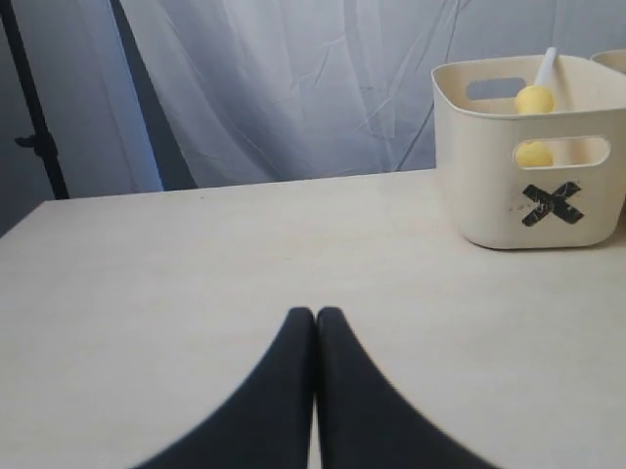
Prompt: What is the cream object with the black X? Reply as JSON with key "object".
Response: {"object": "bin"}

Prompt: Which of these is closer to the viewer: the surface at 463,155 or the dark stand at 33,118?
Response: The surface at 463,155.

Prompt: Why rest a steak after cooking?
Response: To keep it juicy

Prompt: How far off is the surface at 91,102 from whoever took this picture, in millimetres? No need to be exact. Say it as you would aloud.
Response: Nine hundred ninety-four millimetres.

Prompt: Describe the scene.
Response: A mostly empty, pale tabletop stands in front of a hanging sheet, with a dark pole at the left. A cream bin with a black X on it sits at the right and holds something yellow and white. The robot's dark gripper reaches in from the bottom.

Prompt: What depth does the camera see the surface at 528,267 at, in millimetres? No need to be exact. Say it as you would aloud.
Response: Four hundred seventy-one millimetres.

Prompt: How far off is the surface at 453,178 from whoever took this picture, in millimetres? No need to be exact. Say it as you would aloud.
Response: Five hundred fourteen millimetres.

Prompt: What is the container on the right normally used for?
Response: Storing or carrying things

